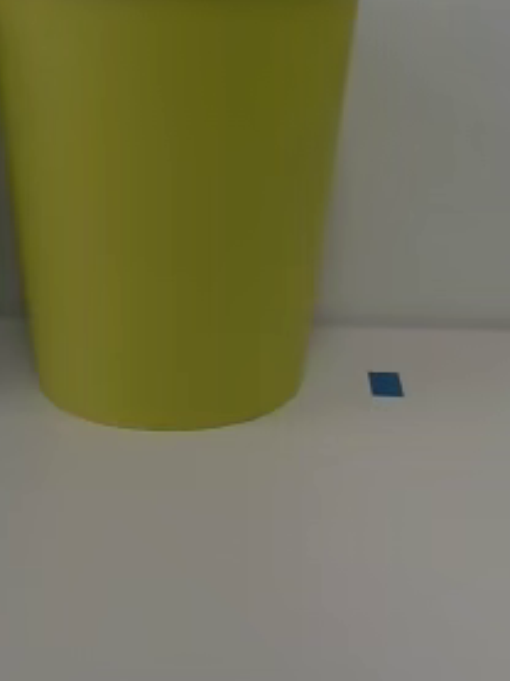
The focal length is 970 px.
- From this vantage point, how far off is the round tapered yellow-green bin located at [170, 202]? Roughly is fine.
- The depth is 46 centimeters.
- How far is the round tapered yellow-green bin located at [170, 202] located from pixel [302, 109]? Roughly is fine.
- About 8 centimeters, straight-line.
- Is pixel [11, 329] nearer to the camera than pixel [57, 422], or the other way round?
- It looks like pixel [57, 422] is nearer.
- How far is pixel [239, 346] to pixel [11, 329]? Roughly is fine.
- 22 centimeters or so.
- what is distance of pixel [386, 366] to the camera
Roughly is fine.
- Depth: 62 centimeters.
